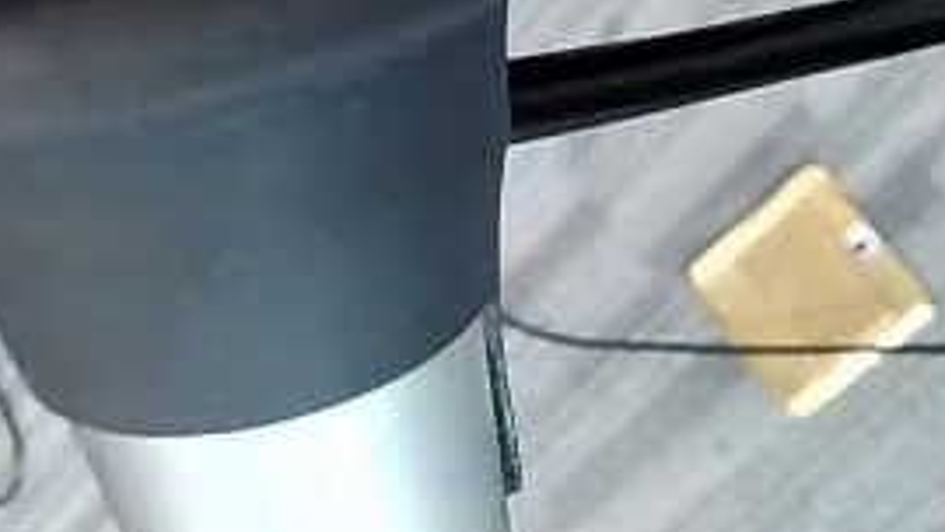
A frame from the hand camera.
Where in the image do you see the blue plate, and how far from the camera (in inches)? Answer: not in this picture
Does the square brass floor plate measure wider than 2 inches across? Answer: yes
